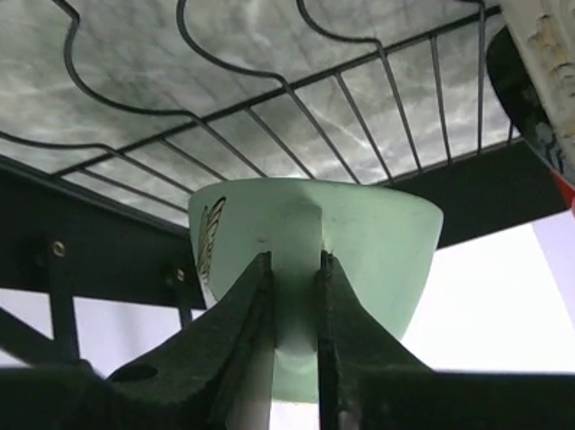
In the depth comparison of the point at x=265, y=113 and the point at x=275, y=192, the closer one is the point at x=275, y=192.
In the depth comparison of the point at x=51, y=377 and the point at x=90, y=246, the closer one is the point at x=51, y=377.
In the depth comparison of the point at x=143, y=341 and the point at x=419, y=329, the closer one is the point at x=143, y=341.
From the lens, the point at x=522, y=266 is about 0.540 m away.
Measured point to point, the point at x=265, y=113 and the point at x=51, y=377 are 0.204 m apart.
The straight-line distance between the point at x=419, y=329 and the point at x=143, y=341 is 0.228 m.
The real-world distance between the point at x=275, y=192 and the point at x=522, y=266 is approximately 0.454 m.
